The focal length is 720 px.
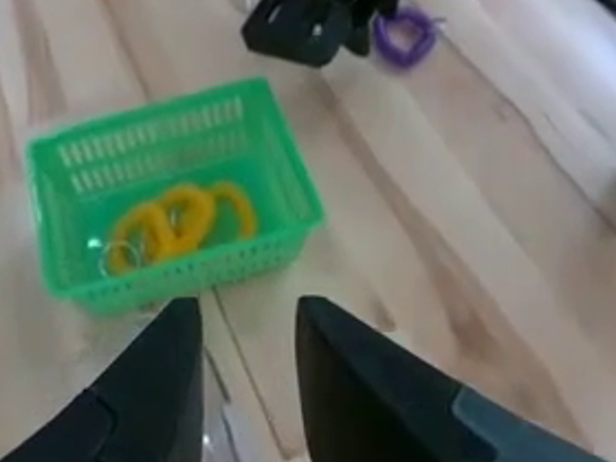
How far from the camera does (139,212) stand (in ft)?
1.392

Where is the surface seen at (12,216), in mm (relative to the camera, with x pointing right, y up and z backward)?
(-195, 9, -449)

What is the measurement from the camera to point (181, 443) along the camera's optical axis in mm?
69

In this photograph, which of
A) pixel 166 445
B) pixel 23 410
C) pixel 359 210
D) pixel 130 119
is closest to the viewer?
pixel 166 445

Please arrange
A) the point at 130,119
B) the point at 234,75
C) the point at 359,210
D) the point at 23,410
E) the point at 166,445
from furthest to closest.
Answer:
the point at 234,75 > the point at 359,210 > the point at 130,119 > the point at 23,410 > the point at 166,445

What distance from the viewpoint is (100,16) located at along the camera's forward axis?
21.62 inches

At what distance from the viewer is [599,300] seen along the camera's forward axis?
16.78 inches

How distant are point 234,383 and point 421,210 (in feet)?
0.518

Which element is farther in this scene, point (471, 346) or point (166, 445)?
point (471, 346)

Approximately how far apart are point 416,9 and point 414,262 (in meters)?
0.214

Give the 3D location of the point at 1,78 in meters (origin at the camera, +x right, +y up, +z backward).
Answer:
(-0.234, 0.117, -0.515)

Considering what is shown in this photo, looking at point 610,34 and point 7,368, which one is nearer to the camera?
point 7,368

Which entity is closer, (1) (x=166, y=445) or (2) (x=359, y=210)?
(1) (x=166, y=445)

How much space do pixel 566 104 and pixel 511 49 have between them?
0.059 m

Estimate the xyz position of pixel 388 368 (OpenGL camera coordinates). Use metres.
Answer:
(0.009, -0.015, -0.084)

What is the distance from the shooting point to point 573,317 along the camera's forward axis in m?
0.420

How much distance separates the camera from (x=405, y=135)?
0.487m

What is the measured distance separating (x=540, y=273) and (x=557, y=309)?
0.023m

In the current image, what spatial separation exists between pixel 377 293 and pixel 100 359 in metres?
0.164

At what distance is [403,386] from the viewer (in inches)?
3.12

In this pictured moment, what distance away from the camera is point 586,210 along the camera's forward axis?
45.7cm

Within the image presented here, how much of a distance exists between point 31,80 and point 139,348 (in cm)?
48.6

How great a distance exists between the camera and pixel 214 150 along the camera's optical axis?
18.25 inches
